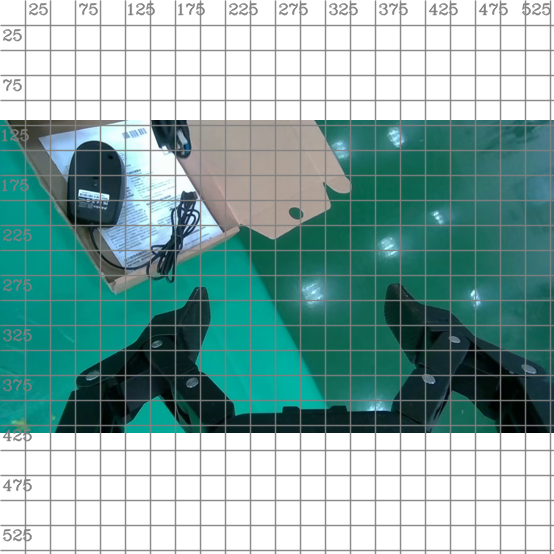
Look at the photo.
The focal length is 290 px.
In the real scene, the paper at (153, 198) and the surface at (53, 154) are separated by 12.4 cm, point to point.
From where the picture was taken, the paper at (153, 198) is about 40.1 cm away.
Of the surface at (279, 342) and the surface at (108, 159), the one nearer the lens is the surface at (108, 159).
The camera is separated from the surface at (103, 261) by 35.4 cm.
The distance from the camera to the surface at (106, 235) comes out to 36.2 cm.
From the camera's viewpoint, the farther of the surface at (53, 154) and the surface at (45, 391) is the surface at (53, 154).
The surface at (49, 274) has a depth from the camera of 32.8 cm.
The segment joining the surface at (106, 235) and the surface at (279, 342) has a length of 28.0 cm.
